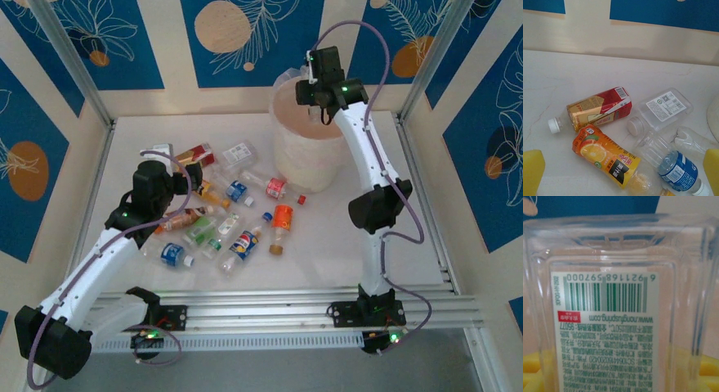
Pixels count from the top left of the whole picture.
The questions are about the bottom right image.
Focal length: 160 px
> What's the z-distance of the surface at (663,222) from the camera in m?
It's roughly 0.258 meters from the lens.
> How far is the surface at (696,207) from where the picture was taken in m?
Somewhere near 0.257 meters.
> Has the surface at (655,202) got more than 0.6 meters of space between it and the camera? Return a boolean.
False
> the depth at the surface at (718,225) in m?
That's 0.274 meters.
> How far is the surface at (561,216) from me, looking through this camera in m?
Roughly 0.294 meters from the viewpoint.
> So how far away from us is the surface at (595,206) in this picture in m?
It's 0.270 meters away.
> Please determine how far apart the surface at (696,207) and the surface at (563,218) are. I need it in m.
The distance is about 0.231 meters.
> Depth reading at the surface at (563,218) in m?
It's roughly 0.294 meters from the lens.
